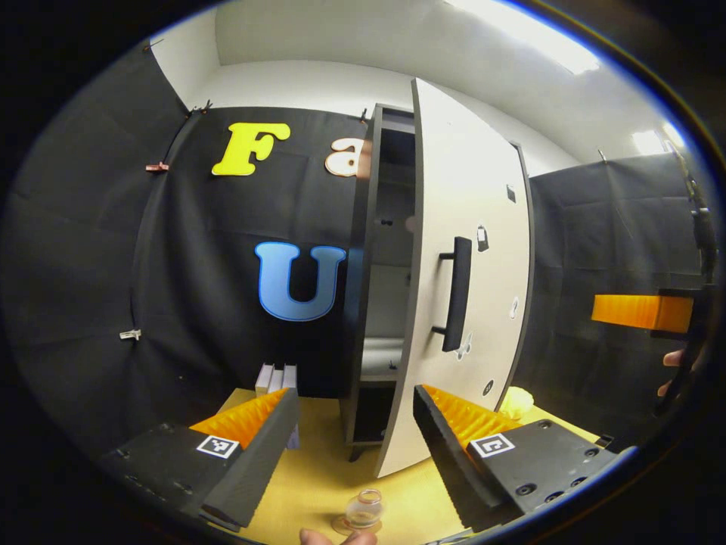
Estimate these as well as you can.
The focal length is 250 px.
quick q: pixel (401, 329) under 0.44 meters from the cam? (Y/N)
N
quick q: pixel (158, 264) under 0.3 meters from the cam? (Y/N)
N
quick q: pixel (516, 162) under 0.7 meters from the cam? (Y/N)
Y
